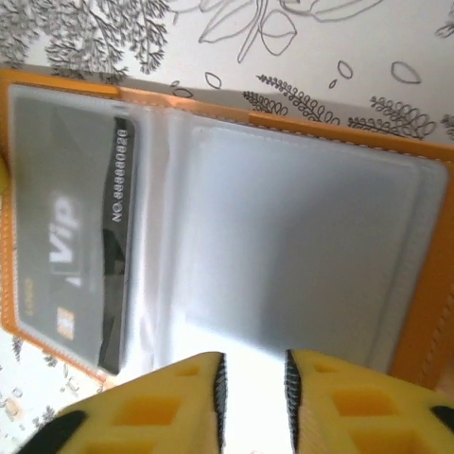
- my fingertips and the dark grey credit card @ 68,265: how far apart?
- 75mm
